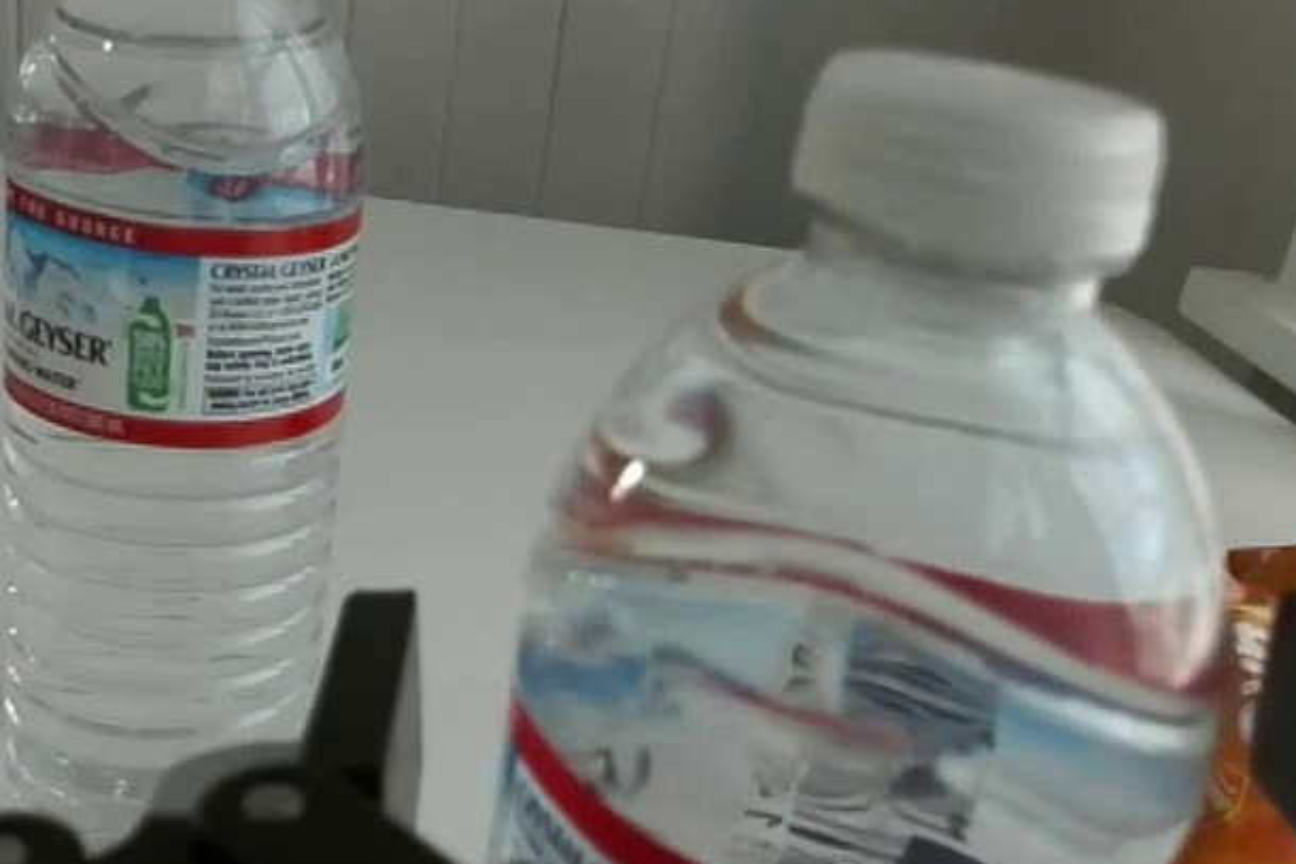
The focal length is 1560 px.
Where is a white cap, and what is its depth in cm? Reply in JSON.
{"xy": [978, 156], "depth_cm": 11.3}
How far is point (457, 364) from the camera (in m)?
0.61
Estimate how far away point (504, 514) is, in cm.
49.2
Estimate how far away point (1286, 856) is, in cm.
32.6
